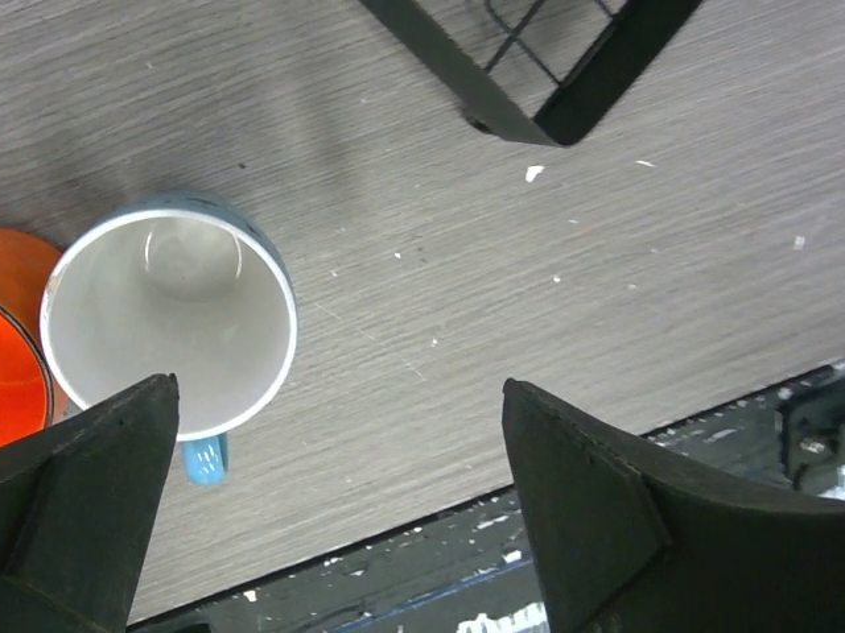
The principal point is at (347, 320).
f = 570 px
Tell me where the light blue cup is, measured from the fingertips: x, y, z in mm, camera axes x right, y up, z backward.
(-88, 27, -137)

